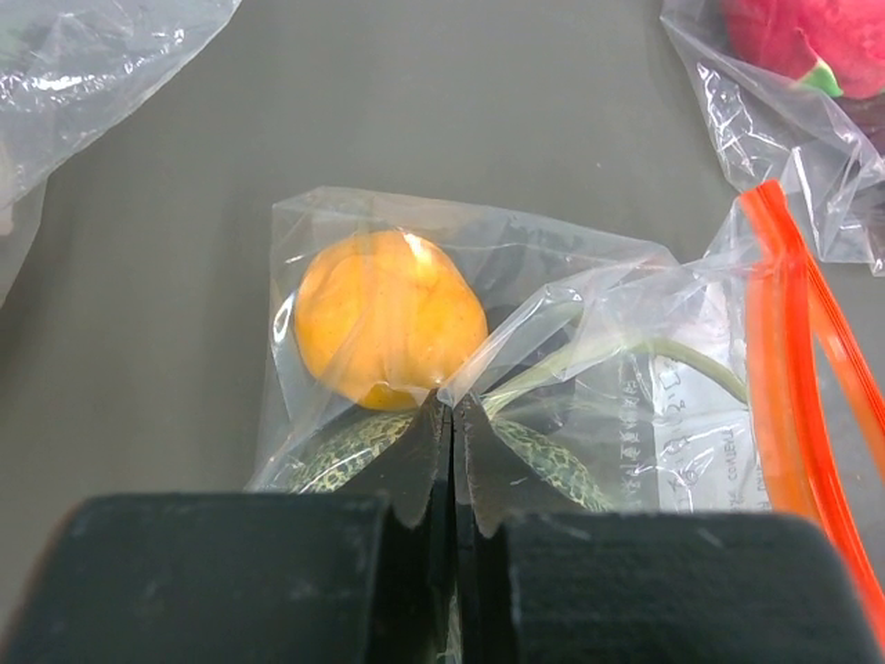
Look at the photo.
Q: As seen in the photo, which lies farther from the camera: the small orange near 389,314 or the red-orange zip strip near 784,277? Answer in a sentence.
A: Ranking the small orange near 389,314 and the red-orange zip strip near 784,277 by depth, the farther comes out as the small orange.
Q: Jaw opening for the small orange near 389,314? Answer in a sentence.
A: Side to side, the width of the small orange near 389,314 is about 0.067 metres.
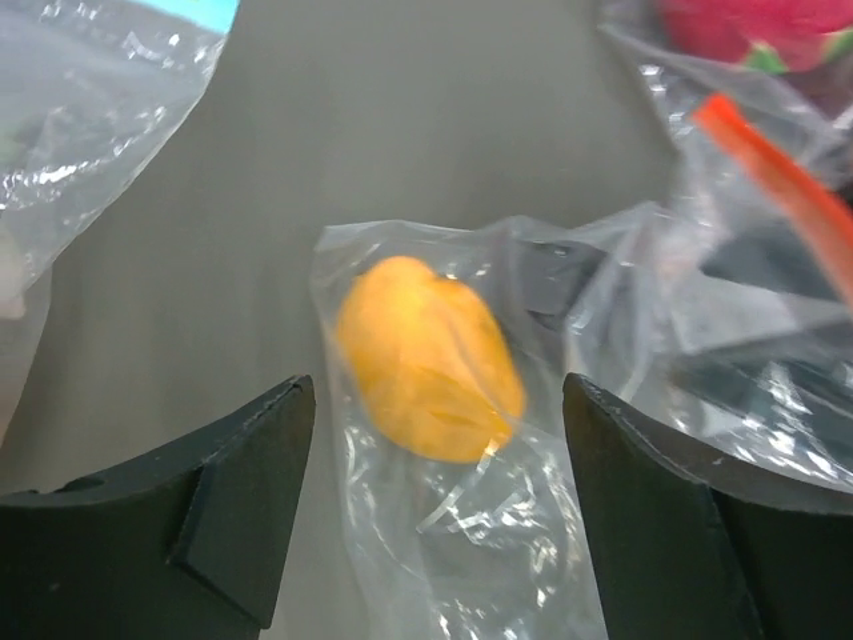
Q: As seen in the photo, which lies farther from the camera: the label near 215,23 or the small orange near 421,343? Answer in a sentence.
A: Ranking the label near 215,23 and the small orange near 421,343 by depth, the farther comes out as the small orange.
